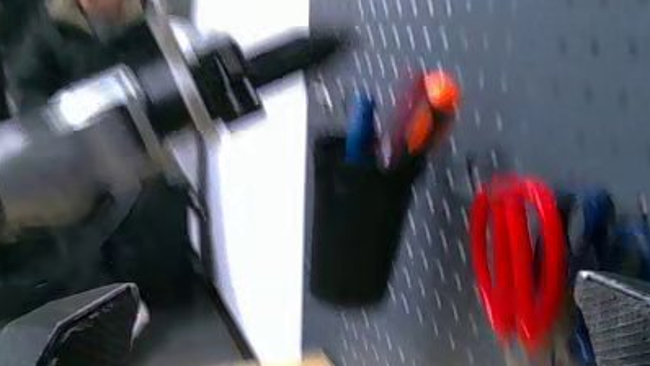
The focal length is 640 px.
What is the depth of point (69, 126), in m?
0.38
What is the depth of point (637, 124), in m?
0.31
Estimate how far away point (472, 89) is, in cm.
41.8
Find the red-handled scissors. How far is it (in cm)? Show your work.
Pixel: (521, 290)
Edge pixels: (518, 177), (518, 340)
Size in pixels = 340 - 177 = 163 px
Real size: about 8.2 cm
Depth = focal length * real size / size in pixels = 640 * 8.2 / 163 = 32.2 cm
